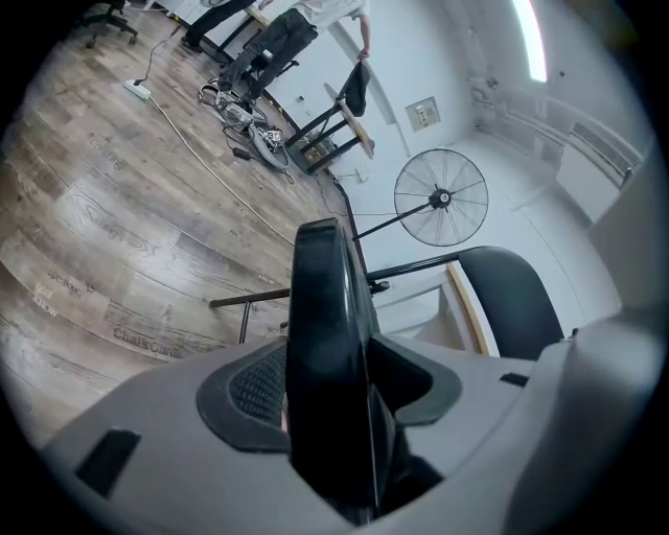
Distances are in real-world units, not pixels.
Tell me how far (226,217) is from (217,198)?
0.357 ft

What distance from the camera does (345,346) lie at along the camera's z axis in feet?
0.28

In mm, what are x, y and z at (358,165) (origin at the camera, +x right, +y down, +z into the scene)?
(457, -1785, 2587)

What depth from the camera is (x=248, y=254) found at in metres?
0.66

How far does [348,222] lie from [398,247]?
38.23 inches

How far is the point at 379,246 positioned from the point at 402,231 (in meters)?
0.37

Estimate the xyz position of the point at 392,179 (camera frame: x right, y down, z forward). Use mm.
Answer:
(1065, -1510, 2530)

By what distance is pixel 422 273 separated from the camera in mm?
1602

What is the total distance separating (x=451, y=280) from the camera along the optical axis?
1.867 feet

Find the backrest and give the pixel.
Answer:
(512, 303)

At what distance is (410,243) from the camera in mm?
1846

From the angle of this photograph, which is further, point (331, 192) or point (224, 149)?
point (331, 192)

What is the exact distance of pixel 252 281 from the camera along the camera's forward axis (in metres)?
0.63

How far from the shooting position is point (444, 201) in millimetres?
1074

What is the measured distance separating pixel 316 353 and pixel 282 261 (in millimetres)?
806

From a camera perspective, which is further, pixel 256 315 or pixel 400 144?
pixel 400 144

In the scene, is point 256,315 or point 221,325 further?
point 256,315

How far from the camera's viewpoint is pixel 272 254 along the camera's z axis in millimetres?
792
